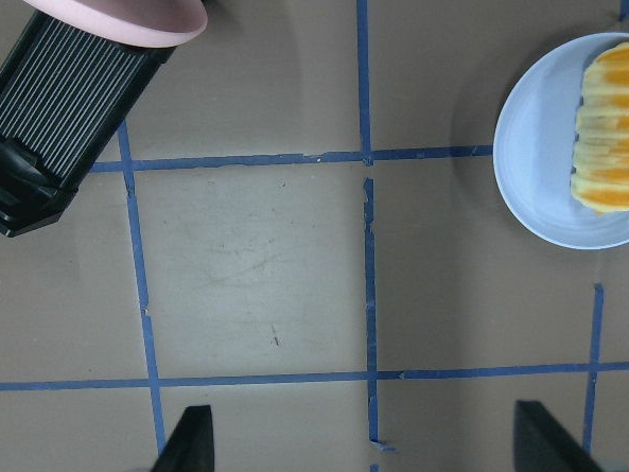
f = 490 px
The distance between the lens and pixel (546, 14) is 45.3 centimetres.
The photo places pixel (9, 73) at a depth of 45.9 centimetres.
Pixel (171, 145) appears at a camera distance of 49.2 centimetres.
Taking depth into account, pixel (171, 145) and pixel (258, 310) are 19.2 centimetres apart.
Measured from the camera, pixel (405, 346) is 53.2 centimetres away.
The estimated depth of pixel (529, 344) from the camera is 52.8 centimetres.
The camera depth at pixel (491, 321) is 52.3 centimetres.
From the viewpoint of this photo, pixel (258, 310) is 52.8 centimetres away.
